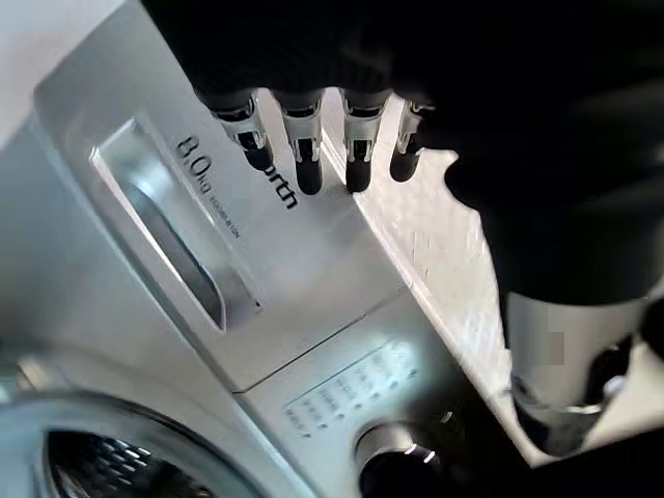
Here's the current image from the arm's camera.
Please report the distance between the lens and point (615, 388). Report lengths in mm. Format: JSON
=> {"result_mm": 81}
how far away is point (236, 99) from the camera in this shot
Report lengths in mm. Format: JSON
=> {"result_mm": 90}
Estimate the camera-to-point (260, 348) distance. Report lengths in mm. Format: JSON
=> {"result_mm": 208}
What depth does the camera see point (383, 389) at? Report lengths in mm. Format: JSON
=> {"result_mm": 205}
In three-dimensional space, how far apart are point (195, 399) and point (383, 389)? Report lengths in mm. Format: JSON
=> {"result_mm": 130}
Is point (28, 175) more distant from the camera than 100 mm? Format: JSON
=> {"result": true}
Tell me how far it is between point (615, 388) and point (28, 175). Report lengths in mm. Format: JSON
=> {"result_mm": 310}
